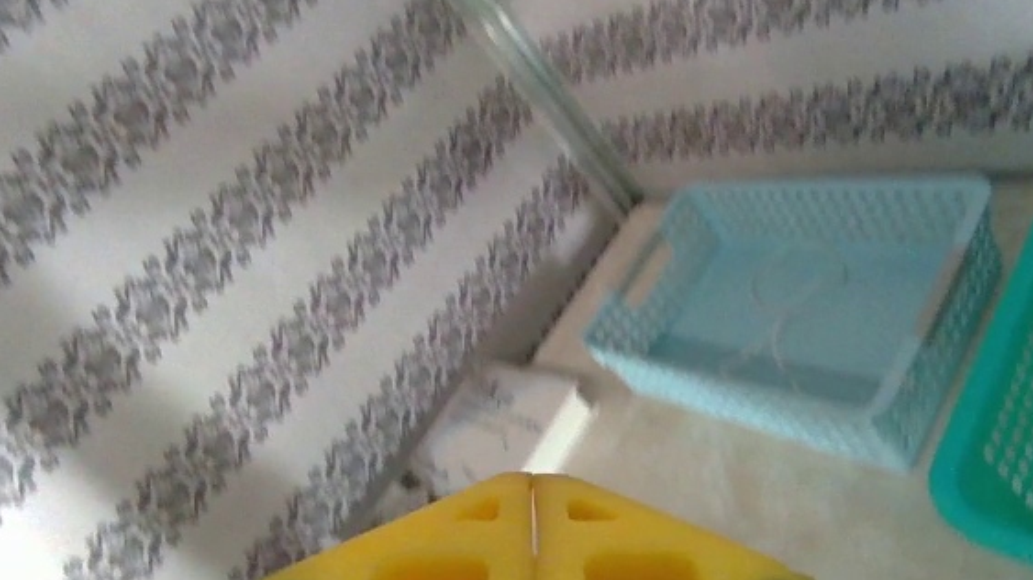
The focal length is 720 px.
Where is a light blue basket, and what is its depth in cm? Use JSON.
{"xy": [808, 312], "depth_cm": 62.7}
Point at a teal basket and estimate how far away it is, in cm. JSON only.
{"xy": [1021, 479], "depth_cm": 38.0}
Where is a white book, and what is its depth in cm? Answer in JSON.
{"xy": [514, 419], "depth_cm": 71.2}
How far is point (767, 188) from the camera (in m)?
0.654
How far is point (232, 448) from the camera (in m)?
0.706
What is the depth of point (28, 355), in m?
0.604
